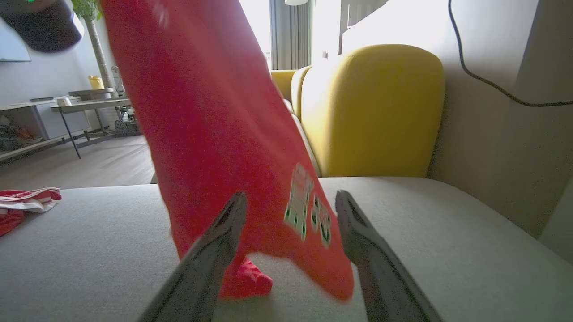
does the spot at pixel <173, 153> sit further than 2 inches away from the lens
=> yes
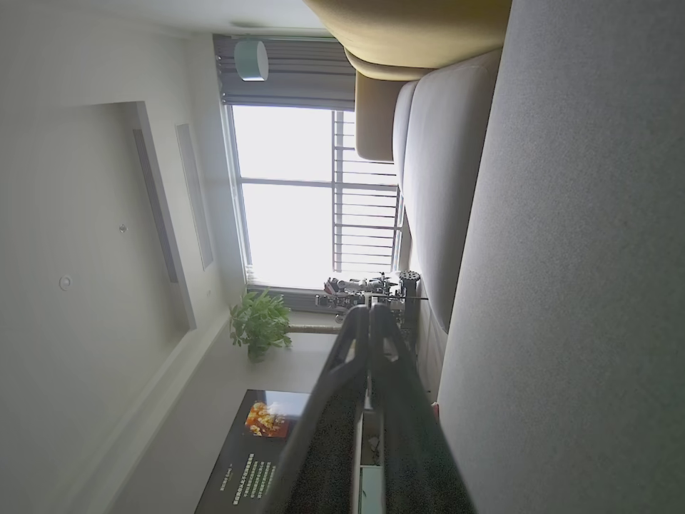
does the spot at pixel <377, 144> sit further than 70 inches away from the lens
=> yes
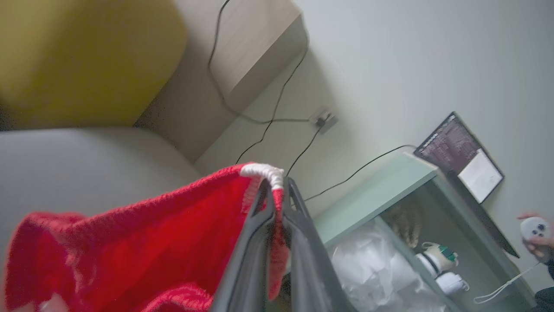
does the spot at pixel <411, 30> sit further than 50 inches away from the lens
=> no
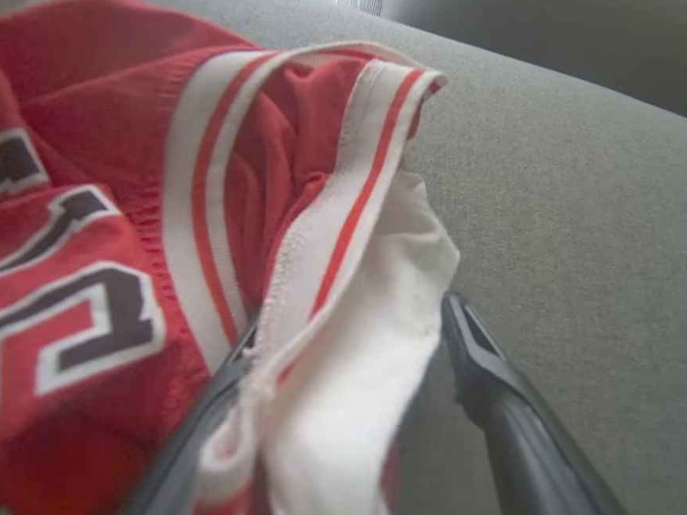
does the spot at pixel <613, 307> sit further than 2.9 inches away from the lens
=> yes
